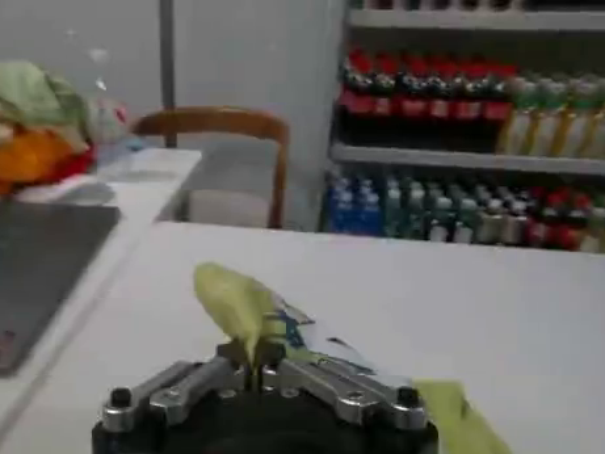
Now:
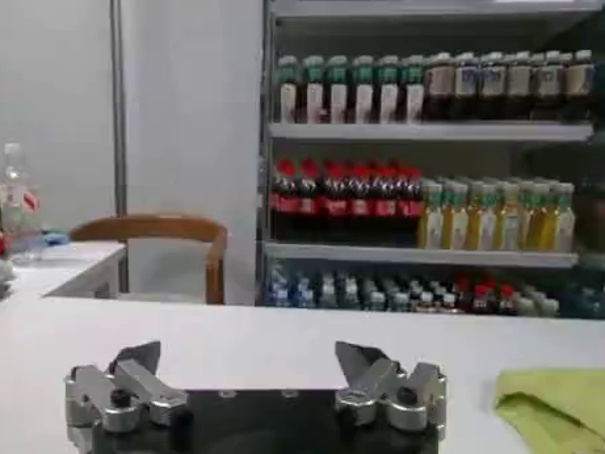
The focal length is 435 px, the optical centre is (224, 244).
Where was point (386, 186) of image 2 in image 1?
[472, 85]
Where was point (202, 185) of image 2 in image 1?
[257, 73]
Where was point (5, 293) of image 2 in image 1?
[118, 218]
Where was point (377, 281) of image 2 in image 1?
[444, 185]
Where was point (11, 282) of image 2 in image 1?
[116, 204]
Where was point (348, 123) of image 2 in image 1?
[439, 10]
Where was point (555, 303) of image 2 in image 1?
out of view
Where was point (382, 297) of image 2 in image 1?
[448, 202]
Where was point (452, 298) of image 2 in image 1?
[521, 205]
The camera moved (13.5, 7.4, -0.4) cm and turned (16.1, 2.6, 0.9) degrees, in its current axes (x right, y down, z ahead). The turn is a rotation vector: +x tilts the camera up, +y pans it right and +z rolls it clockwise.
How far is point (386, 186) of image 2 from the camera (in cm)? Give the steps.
In image 1: (472, 85)
Lens distortion: small
Without the rotation = (472, 85) rotated by (-16.1, -2.6, -0.9) degrees = (432, 212)
Shift in x = 432 - 386 = 46 px
Pixels from centre = 432 - 224 = 208 px
Depth = (focal length * move right - pixels from centre * move ahead) / shift = (435 * 13.5 - 208 * (-0.4)) / 46 = (5872.5 - (-83.2)) / 46 = 5955.7 / 46 = 129.5 cm
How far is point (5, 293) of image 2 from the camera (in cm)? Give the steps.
In image 1: (118, 218)
Lens distortion: small
Without the rotation = (118, 218) rotated by (-16.1, -2.6, -0.9) degrees = (94, 344)
Shift in x = 94 - 5 = 89 px
Pixels from centre = 94 - 224 = -130 px
Depth = (focal length * move right - pixels from centre * move ahead) / shift = (435 * 13.5 - (-130) * (-0.4)) / 89 = (5872.5 - 52) / 89 = 5820.5 / 89 = 65.4 cm
